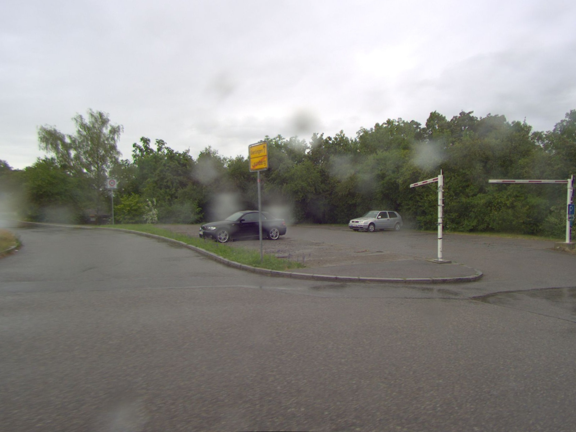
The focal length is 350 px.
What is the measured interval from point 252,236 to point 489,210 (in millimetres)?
14429

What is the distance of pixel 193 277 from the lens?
24.1ft

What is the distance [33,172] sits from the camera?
33.4 m

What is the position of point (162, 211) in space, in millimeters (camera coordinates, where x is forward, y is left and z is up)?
(35180, 12534, 479)

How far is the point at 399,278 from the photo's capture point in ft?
25.5

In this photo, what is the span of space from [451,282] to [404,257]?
2.27 m

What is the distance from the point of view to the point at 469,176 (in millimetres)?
24338

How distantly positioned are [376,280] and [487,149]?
68.8 feet

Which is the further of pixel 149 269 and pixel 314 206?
pixel 314 206

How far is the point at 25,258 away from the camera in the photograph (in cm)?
869

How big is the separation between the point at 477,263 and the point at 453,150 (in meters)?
17.4

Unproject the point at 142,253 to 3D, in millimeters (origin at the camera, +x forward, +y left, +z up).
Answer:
(10194, 4221, -1039)

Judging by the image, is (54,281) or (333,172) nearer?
(54,281)

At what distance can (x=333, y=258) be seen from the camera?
1045 cm

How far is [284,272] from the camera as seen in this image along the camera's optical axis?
8.10 m

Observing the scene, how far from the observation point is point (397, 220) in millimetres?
25347

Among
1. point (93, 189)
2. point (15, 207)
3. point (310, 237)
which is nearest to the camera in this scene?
point (310, 237)

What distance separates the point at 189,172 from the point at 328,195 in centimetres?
1563

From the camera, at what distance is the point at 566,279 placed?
28.3 ft

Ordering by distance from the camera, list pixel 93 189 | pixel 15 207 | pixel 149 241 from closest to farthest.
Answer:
1. pixel 149 241
2. pixel 15 207
3. pixel 93 189

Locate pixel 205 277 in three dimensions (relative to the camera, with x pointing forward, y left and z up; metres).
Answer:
(7.35, 1.73, -1.23)

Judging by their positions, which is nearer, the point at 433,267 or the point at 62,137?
the point at 433,267

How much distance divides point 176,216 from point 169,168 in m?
6.35
